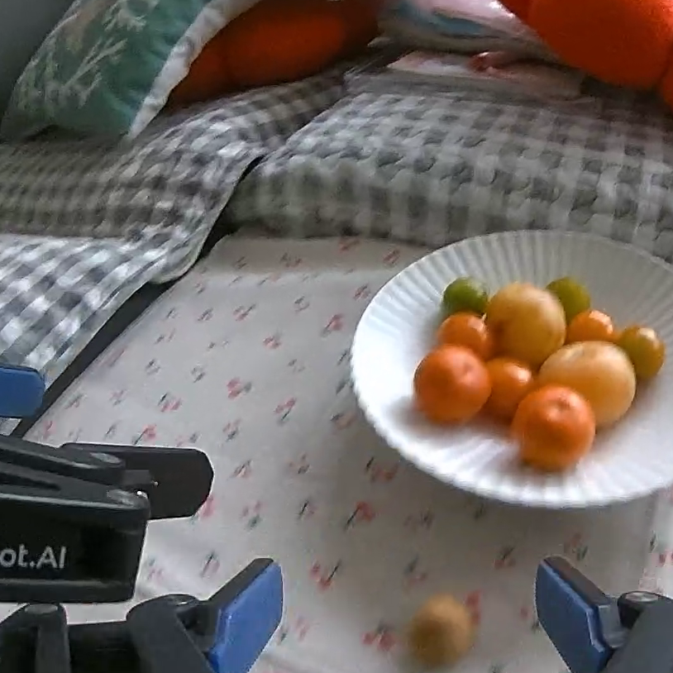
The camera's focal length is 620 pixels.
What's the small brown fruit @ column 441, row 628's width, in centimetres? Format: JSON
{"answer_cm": 2.8}

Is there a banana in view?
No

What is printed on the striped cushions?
The seat cushions are checked, not striped.

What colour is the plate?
White

